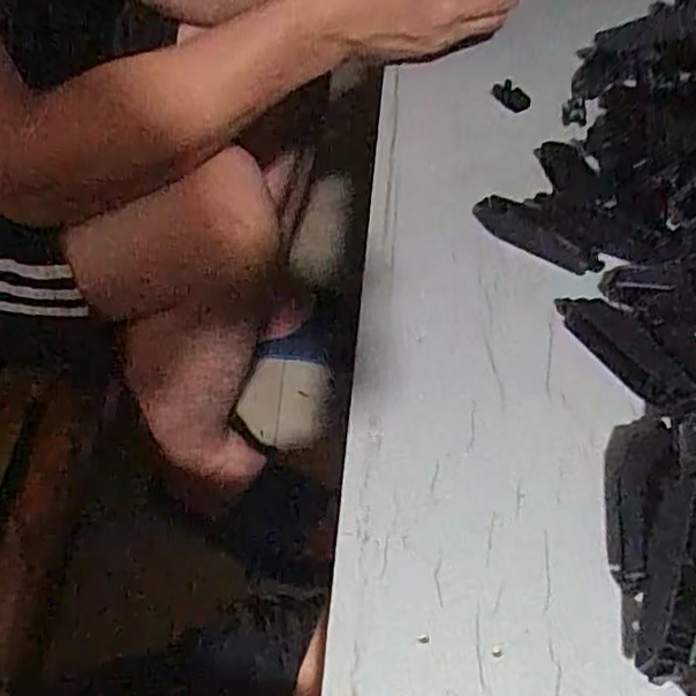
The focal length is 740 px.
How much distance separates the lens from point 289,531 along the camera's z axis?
37.59 inches

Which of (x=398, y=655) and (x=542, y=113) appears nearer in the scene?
(x=398, y=655)

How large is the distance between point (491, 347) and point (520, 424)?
47 mm

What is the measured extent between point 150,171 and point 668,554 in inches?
15.64

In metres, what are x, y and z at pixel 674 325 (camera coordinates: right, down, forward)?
(0.151, -0.010, 0.342)

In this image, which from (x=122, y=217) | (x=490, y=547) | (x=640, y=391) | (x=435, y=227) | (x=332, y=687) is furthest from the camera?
(x=122, y=217)

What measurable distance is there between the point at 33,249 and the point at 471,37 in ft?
1.177

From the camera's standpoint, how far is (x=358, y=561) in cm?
29.8

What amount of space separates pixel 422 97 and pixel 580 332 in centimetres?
23.0

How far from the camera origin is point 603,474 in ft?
1.025

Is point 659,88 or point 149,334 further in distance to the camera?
point 149,334

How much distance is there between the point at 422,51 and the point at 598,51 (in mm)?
120

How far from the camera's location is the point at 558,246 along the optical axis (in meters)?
0.396

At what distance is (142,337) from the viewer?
631mm

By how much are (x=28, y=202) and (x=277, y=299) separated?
1.791 feet

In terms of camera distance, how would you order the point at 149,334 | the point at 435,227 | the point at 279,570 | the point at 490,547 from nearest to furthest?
the point at 490,547, the point at 435,227, the point at 149,334, the point at 279,570

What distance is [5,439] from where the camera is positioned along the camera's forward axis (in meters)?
0.789

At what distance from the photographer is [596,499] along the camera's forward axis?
0.306 metres

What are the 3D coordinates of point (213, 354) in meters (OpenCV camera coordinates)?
(-0.118, 0.006, 0.651)

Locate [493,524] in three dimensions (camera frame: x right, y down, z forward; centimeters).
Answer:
(6.0, 7.3, 30.4)

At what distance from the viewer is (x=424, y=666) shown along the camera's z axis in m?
0.270

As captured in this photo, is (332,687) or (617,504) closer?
(332,687)

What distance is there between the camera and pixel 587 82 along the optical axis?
1.621 feet
